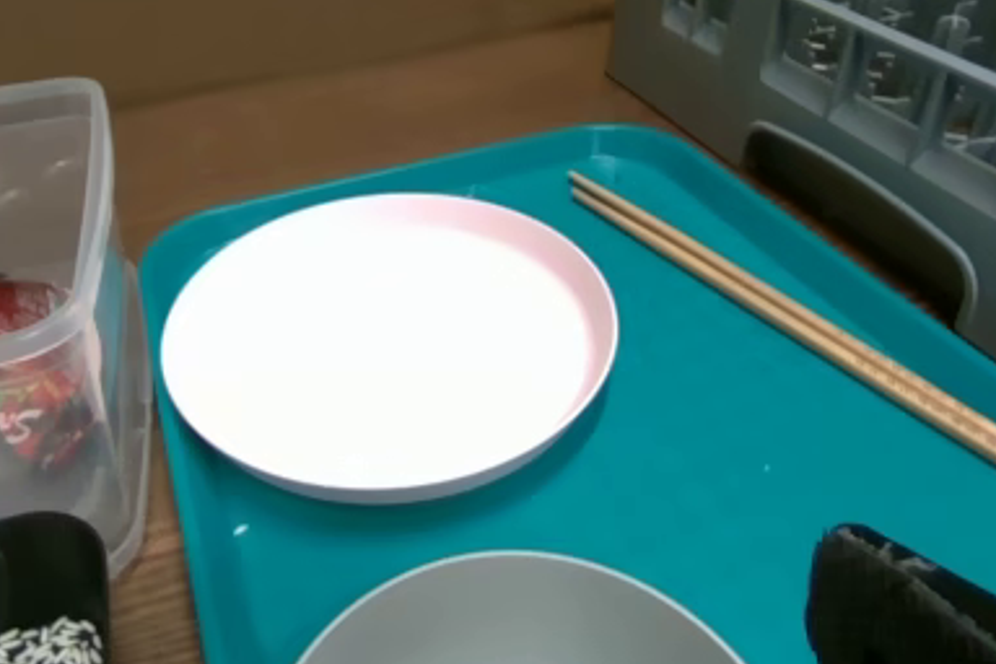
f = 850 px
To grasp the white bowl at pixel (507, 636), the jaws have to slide right.
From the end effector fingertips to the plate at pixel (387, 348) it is 266 mm.
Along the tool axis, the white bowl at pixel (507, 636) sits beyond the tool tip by 90 mm.
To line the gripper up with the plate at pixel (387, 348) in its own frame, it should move 9 mm left and 121 mm down.
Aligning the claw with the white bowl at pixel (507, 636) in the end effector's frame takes 27 mm right and 121 mm down.
